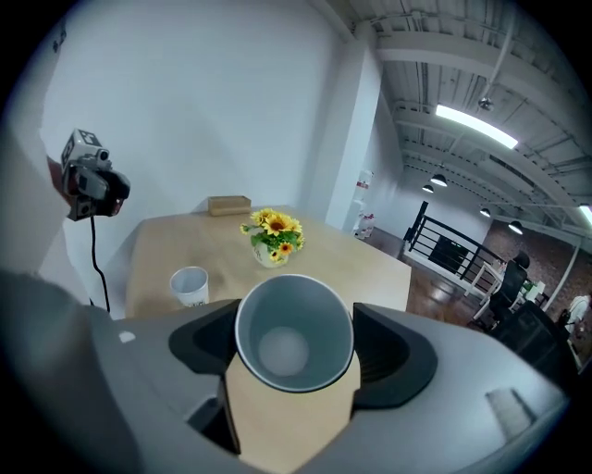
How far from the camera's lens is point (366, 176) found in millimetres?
1678

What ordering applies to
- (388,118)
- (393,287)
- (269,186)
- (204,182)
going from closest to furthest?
(393,287), (204,182), (269,186), (388,118)

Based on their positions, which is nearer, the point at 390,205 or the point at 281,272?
the point at 281,272

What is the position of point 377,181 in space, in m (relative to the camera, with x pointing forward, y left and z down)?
(2.841, -1.845, -1.210)

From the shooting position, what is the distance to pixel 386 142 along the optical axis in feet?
7.63

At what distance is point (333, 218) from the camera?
1.43 metres

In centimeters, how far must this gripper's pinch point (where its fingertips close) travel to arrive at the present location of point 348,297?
34.5

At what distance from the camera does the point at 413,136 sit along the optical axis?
2.60m

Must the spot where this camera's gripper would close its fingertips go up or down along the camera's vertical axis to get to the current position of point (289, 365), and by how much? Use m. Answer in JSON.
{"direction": "down", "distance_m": 0.044}

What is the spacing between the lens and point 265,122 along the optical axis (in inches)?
29.28

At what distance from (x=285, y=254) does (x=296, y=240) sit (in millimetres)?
94

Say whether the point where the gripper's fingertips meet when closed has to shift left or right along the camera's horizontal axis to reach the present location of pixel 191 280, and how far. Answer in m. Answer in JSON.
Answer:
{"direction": "left", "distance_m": 0.222}

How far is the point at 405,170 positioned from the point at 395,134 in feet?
6.34

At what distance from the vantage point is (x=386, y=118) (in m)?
1.92

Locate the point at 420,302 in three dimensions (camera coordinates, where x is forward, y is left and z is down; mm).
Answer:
(1426, -1673, 920)

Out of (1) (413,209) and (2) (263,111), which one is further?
(1) (413,209)

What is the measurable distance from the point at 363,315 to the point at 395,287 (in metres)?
0.54

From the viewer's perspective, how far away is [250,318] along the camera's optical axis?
8.0 cm

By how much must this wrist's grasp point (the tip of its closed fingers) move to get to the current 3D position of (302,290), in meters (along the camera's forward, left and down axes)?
(-0.012, -0.010, -0.014)

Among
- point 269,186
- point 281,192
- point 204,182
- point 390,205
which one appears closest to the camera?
point 204,182

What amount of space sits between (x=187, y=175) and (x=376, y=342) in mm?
904

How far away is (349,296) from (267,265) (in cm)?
26.6

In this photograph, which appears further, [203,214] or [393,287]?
[203,214]

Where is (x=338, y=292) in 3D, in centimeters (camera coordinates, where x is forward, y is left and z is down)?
(39.8, -12.3, 17.4)

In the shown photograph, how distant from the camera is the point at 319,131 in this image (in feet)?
3.54

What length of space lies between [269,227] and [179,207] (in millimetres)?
646

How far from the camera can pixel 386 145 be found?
94.38 inches
